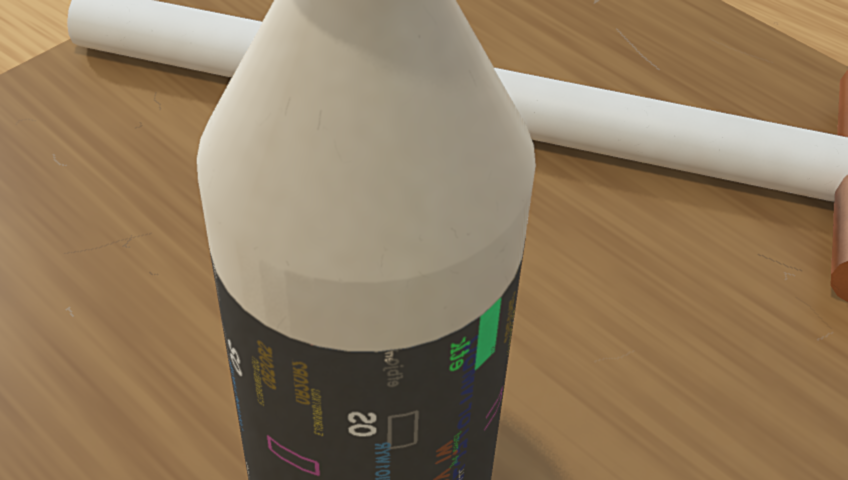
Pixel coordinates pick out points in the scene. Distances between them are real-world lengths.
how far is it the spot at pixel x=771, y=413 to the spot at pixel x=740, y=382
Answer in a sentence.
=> The distance from the spot at pixel x=771, y=413 to the spot at pixel x=740, y=382 is 1.5cm.
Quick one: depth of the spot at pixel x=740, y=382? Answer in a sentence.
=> Seen from the camera, the spot at pixel x=740, y=382 lies at a depth of 38.6cm.
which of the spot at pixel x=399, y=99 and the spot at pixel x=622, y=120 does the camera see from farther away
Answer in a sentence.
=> Measured from the camera, the farther of the spot at pixel x=399, y=99 and the spot at pixel x=622, y=120 is the spot at pixel x=622, y=120.
